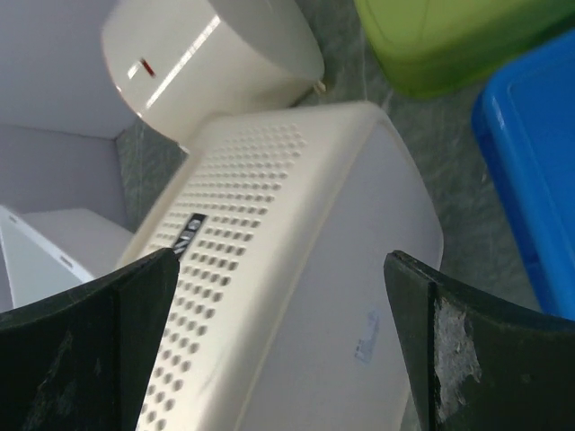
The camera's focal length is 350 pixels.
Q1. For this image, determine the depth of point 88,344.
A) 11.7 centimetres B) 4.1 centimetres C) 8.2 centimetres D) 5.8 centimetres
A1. C

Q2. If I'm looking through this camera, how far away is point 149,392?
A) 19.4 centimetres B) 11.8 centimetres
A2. A

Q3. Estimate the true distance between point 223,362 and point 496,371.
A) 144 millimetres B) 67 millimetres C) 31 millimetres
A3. A

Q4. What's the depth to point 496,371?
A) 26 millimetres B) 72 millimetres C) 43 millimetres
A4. B

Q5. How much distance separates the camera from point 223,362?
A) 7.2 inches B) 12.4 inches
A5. A

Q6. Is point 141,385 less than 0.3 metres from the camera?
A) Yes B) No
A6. A

